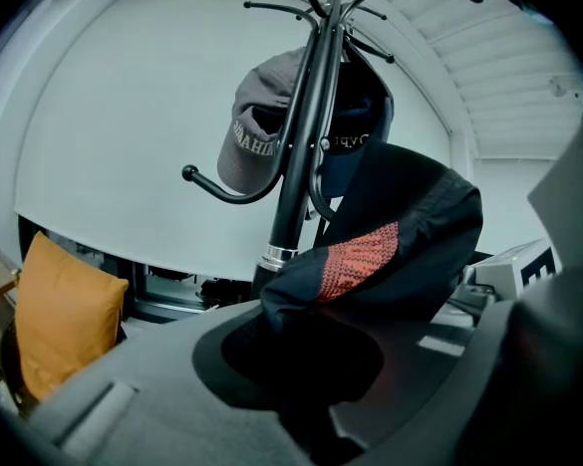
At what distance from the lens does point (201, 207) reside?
16.86 inches

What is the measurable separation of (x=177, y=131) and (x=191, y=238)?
1.170 feet

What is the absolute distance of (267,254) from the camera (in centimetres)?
15.5

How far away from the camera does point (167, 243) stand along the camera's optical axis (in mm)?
401

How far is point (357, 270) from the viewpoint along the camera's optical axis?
3.27 inches

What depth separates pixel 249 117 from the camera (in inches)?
5.75

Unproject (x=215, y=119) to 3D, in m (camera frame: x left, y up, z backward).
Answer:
(0.248, 0.375, -0.387)

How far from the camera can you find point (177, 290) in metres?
0.750

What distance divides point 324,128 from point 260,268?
0.156 metres

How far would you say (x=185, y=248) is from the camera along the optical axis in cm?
42.7

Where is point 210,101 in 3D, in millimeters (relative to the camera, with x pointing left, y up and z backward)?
(270, 449, -364)

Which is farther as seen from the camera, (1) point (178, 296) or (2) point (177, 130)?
(1) point (178, 296)

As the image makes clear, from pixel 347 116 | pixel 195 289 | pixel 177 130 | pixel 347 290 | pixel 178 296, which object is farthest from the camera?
pixel 195 289

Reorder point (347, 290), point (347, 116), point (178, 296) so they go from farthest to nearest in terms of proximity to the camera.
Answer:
point (178, 296), point (347, 116), point (347, 290)

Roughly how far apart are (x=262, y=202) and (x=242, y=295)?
19.07 inches

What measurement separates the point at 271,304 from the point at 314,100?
0.195 metres

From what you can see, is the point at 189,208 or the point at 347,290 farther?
the point at 189,208

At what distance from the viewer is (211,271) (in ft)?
1.548

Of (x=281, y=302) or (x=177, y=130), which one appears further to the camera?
(x=177, y=130)

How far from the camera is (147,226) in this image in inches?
14.45

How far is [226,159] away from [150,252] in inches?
17.17

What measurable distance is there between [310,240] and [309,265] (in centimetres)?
51.4

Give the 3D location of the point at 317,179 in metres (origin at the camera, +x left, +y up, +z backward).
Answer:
(-0.024, 0.048, -0.131)
